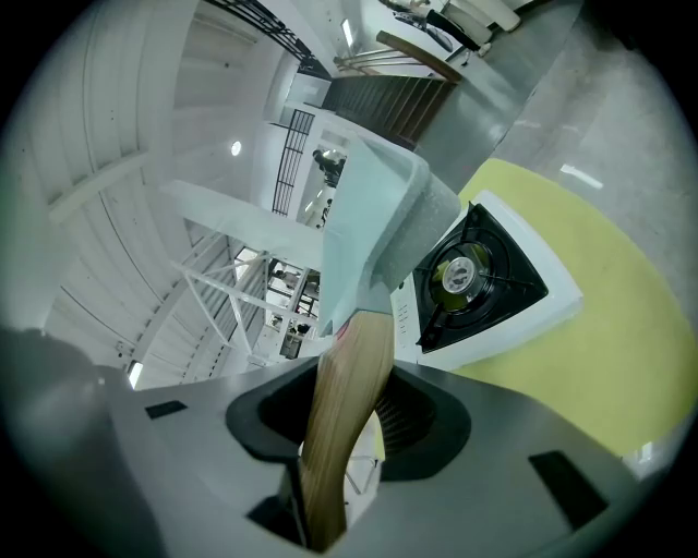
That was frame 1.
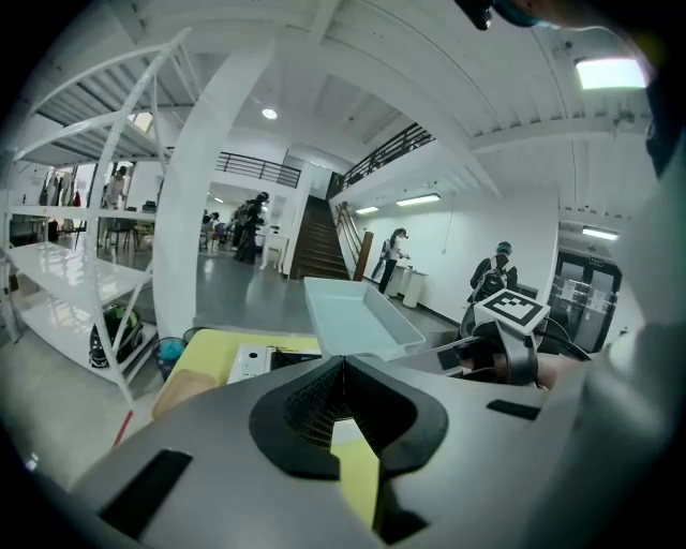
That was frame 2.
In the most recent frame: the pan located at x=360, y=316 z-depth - 0.32 meters
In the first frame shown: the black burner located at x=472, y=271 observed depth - 0.24 meters
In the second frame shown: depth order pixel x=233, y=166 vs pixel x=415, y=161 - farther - pixel x=233, y=166
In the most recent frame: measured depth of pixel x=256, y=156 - 5.22 meters
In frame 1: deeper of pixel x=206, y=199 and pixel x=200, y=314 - pixel x=200, y=314
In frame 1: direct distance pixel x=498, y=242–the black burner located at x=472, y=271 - 0.06 meters
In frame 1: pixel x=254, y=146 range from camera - 5.30 meters
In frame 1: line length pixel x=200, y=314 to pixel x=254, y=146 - 6.86 meters
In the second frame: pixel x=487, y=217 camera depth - 2.18 meters
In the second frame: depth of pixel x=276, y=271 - 3.31 meters
